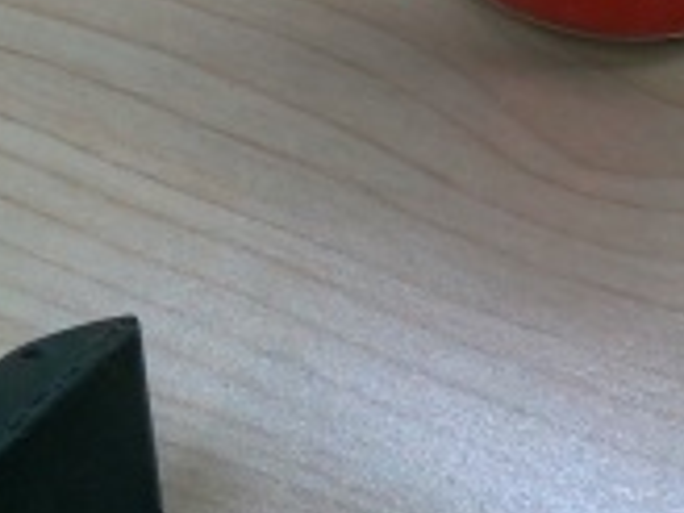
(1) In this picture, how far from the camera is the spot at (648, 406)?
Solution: 100 millimetres.
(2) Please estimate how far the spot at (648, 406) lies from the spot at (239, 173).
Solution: 61 millimetres.
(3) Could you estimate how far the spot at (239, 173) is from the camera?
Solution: 124 millimetres.
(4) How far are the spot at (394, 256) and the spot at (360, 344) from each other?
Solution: 13 millimetres.
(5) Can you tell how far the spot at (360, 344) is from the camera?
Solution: 109 millimetres.
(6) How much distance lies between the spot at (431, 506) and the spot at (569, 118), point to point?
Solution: 56 millimetres.
